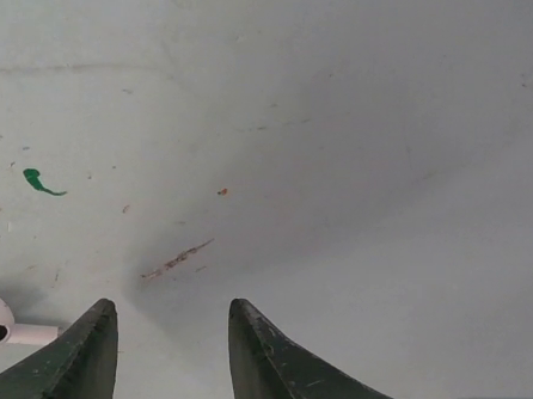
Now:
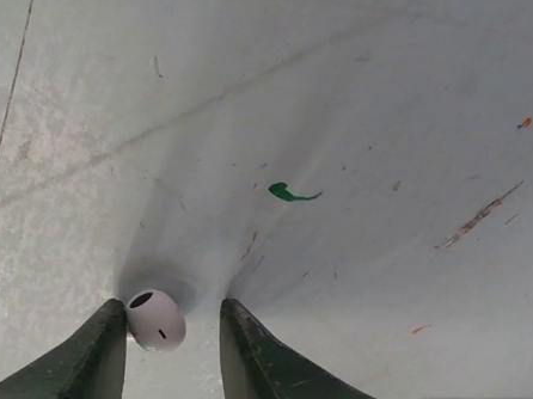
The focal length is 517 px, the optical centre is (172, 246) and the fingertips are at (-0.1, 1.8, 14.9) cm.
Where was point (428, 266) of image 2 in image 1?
[133, 293]
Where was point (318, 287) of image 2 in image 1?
[39, 283]
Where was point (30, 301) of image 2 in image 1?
out of view
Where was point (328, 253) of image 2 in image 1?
[56, 252]
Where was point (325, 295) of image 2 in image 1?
[43, 294]
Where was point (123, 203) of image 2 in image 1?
out of view
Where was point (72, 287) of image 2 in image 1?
out of view
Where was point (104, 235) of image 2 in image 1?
out of view
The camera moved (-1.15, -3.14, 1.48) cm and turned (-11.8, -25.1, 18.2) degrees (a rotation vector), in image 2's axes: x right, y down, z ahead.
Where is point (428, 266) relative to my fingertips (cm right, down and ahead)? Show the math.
Same point in image 1: (133, 293)
Lens distortion: small
Corrected for the turn = (133, 293) rotated by (11.8, 25.1, -18.2) degrees = (366, 158)
Disparity in y = 158 - 266 = -108 px
Pixels from centre = 158 - 246 = -88 px
Depth = (focal length * move down - pixels from centre * move ahead) / disparity = (517 * (-3.14) - (-88) * 1.48) / (-108) = (-1623.38 - (-130.24)) / (-108) = -1493.14 / (-108) = 13.8 cm
Right of the camera = (x - centre x) * depth / focal length = (428 - 172) * 13.8 / 517 = 6.8 cm
Down from the camera = (y - centre y) * depth / focal length = (266 - 246) * 13.8 / 517 = 0.5 cm
Offset = (right, down, depth) - fingertips = (6.8, 0.5, 13.8) - (-0.1, 1.8, 14.9) = (6.9, -1.3, -1.1) cm
Would closing now pinch that exact spot? no
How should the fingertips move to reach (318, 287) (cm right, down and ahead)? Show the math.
Same point in image 1: (39, 283)
Lens distortion: small
Corrected for the turn = (39, 283) rotated by (11.8, 25.1, -18.2) degrees = (267, 180)
Disparity in y = 180 - 287 = -107 px
Pixels from centre = 180 - 246 = -66 px
Depth = (focal length * move down - pixels from centre * move ahead) / disparity = (517 * (-3.14) - (-66) * 1.48) / (-107) = (-1623.38 - (-97.68)) / (-107) = -1525.7 / (-107) = 14.3 cm
Right of the camera = (x - centre x) * depth / focal length = (318 - 172) * 14.3 / 517 = 4.0 cm
Down from the camera = (y - centre y) * depth / focal length = (287 - 246) * 14.3 / 517 = 1.1 cm
Offset = (right, down, depth) - fingertips = (4.0, 1.1, 14.3) - (-0.1, 1.8, 14.9) = (4.1, -0.7, -0.6) cm
Would closing now pinch that exact spot? maybe
